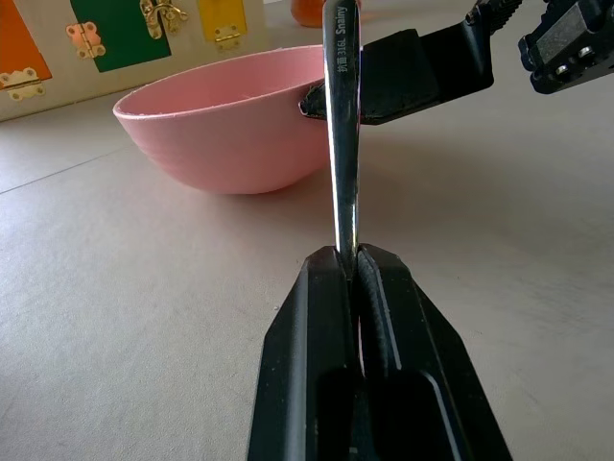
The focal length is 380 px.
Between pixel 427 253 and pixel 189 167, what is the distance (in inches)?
4.52

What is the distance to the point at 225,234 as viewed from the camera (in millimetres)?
181

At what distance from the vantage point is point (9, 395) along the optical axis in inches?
4.89

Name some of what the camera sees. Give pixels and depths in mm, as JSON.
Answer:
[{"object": "spoon", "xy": [342, 124], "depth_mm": 102}]

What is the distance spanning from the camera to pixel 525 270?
0.491ft

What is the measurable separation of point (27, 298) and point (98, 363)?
0.060 m

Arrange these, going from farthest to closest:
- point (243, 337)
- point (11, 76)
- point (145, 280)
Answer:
point (11, 76)
point (145, 280)
point (243, 337)

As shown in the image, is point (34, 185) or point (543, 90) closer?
point (543, 90)

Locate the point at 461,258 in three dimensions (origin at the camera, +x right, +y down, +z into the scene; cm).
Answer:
(6.4, 1.1, 15.6)

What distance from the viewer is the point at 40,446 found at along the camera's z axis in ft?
0.357

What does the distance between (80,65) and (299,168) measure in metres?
0.290

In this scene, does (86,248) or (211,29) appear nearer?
(86,248)

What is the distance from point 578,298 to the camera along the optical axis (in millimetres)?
138

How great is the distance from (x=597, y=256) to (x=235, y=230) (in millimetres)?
157

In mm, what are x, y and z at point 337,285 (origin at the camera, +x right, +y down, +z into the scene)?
(6, 10, 72)

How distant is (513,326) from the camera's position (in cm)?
13.0

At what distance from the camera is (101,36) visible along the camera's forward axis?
13.42 inches

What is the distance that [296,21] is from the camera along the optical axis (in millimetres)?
504
